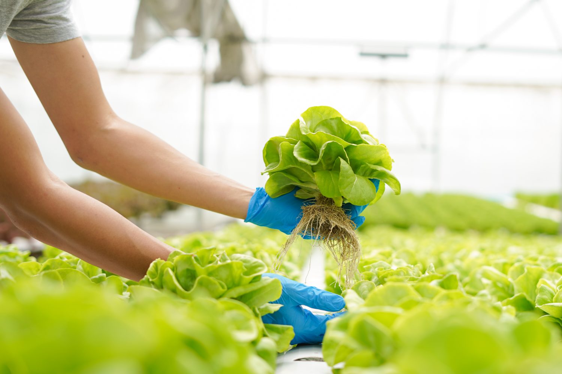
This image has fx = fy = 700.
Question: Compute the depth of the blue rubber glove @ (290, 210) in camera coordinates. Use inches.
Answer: I'd estimate 45.0 inches.

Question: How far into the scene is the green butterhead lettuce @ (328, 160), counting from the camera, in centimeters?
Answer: Around 102.2 centimeters.

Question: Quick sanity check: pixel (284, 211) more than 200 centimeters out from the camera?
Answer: Nope

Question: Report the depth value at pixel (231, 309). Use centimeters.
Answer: 75.6 centimeters.

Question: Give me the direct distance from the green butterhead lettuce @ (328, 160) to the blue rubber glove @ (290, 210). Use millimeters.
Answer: Looks like 153 millimeters.

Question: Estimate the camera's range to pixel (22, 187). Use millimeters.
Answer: Looks like 964 millimeters.

